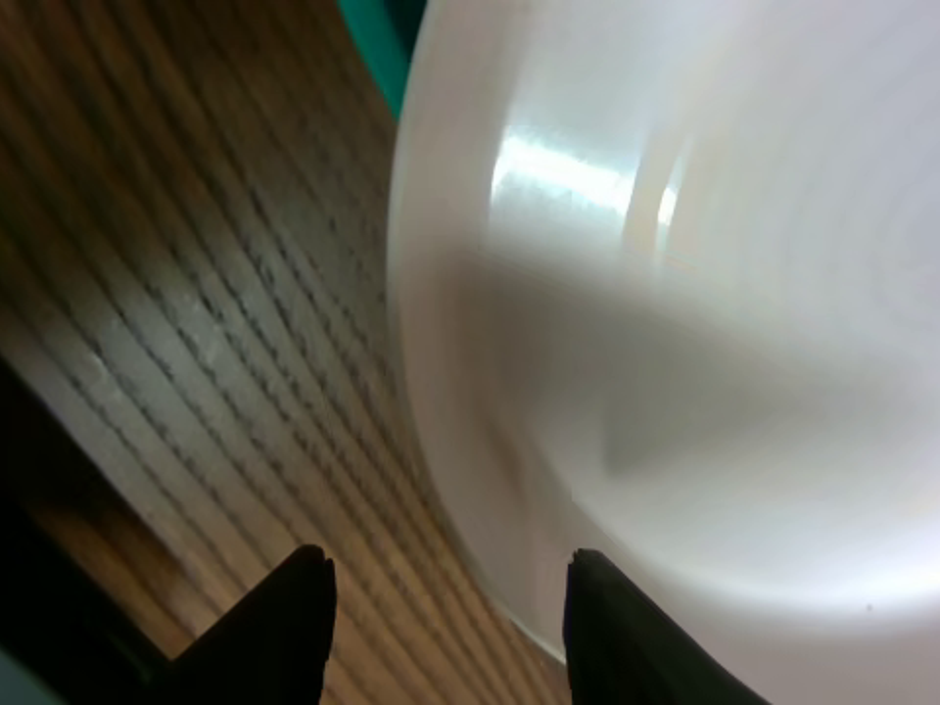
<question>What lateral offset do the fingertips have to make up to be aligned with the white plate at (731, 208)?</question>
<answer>right by 4 centimetres</answer>
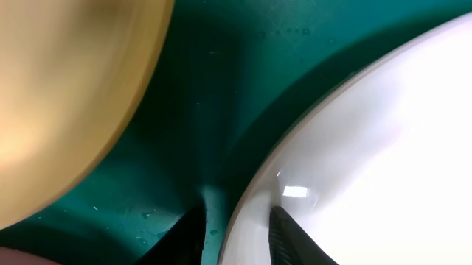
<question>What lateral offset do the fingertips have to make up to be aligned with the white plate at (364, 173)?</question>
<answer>right by 5 centimetres</answer>
